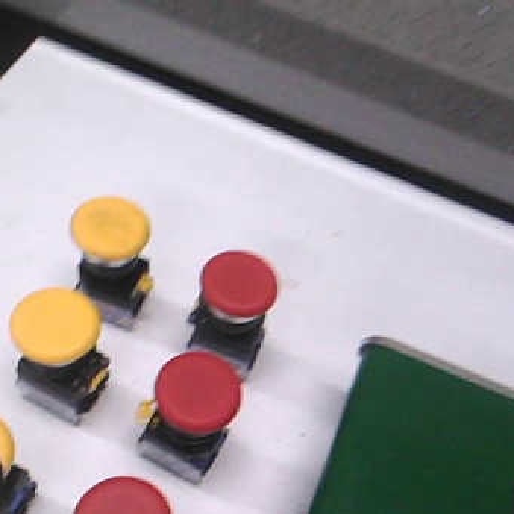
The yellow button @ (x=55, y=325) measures 37 millimeters across.
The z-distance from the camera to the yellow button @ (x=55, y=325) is 324 millimeters.
